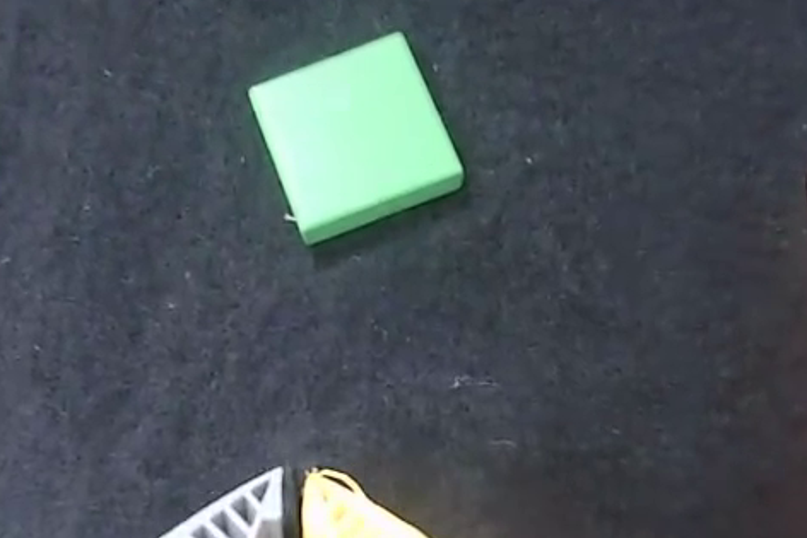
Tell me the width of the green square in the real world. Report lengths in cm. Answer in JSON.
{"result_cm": 3.5}
